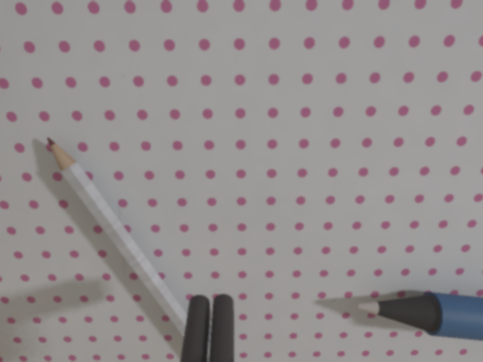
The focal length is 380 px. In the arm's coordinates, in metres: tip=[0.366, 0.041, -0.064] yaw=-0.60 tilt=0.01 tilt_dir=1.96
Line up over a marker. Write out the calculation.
Marker: pixel (475, 318)
Spot straight below the gripper: (216, 257)
Gap right in the image: about 0.100 m
Gap up in the image: about -0.021 m
Image right, in the arm's axes = (cos(yaw), sin(yaw)) = (cos(-0.60), sin(-0.60)) = (0.825, -0.565)
Image up, in the arm's axes = (-sin(yaw), cos(yaw)) = (0.565, 0.825)
Move = gap right * image right + gap up * image up = 0.100 * (0.825, -0.565) + (-0.021) * (0.565, 0.825) = (0.071, -0.074) m
Goal = tip + move = (0.366, 0.041) + (0.071, -0.074) = (0.437, -0.033) m
Length of the move = sqrt(0.071^2 + (-0.074)^2) = 0.103 m
Lined up before the move (within 0.02 m)? 0.103 >= 0.02, so no
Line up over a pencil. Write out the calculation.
Pencil: pixel (119, 235)
Spot straight below the gripper: (216, 257)
Gap right in the image: about -0.035 m
Gap up in the image: about 0.015 m
Image right, in the arm's axes = (cos(yaw), sin(yaw)) = (cos(-0.60), sin(-0.60)) = (0.825, -0.565)
Image up, in the arm's axes = (-sin(yaw), cos(yaw)) = (0.565, 0.825)
Move = gap right * image right + gap up * image up = -0.035 * (0.825, -0.565) + 0.015 * (0.565, 0.825) = (-0.020, 0.032) m
Goal = tip + move = (0.366, 0.041) + (-0.020, 0.032) = (0.346, 0.073) m
Length of the move = sqrt((-0.020)^2 + 0.032^2) = 0.038 m
Lined up before the move (within 0.02 m)? 0.038 >= 0.02, so no
